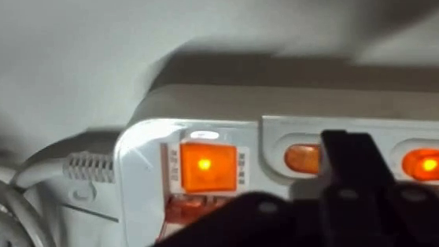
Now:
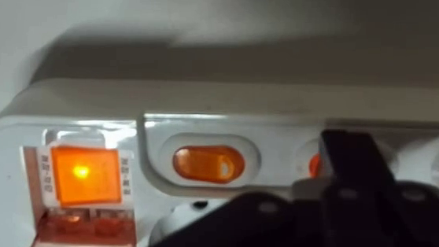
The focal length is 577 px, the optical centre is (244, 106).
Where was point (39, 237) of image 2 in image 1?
[167, 219]
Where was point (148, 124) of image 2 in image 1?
[265, 125]
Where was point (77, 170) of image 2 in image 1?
[201, 163]
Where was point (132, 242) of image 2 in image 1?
hidden
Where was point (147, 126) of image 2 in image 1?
[264, 126]
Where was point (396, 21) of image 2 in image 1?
out of view
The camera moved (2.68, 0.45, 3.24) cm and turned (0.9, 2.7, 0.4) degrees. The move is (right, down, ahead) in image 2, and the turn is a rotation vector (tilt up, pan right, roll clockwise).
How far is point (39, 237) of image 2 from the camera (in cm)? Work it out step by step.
In image 1: (167, 219)
Lens distortion: small
Without the rotation = (167, 219) rotated by (-0.9, -2.7, -0.4) degrees = (140, 230)
Parallax in x = 140 − 39 = 101 px
Pixels from centre = 140 − 244 = -104 px
Depth = (focal length × move right − pixels from centre × move ahead) ÷ parallax = (577 × 2.68 − (-104) × 3.24) ÷ 101 = (1546.36 − (-336.96)) ÷ 101 = 1883.32 ÷ 101 = 18.6 cm
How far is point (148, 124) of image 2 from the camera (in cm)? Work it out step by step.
In image 1: (265, 125)
Lens distortion: small
Without the rotation = (265, 125) rotated by (-0.9, -2.7, -0.4) degrees = (238, 134)
Parallax in x = 238 − 148 = 90 px
Pixels from centre = 238 − 244 = -6 px
Depth = (focal length × move right − pixels from centre × move ahead) ÷ parallax = (577 × 2.68 − (-6) × 3.24) ÷ 90 = (1546.36 − (-19.44)) ÷ 90 = 1565.8 ÷ 90 = 17.4 cm
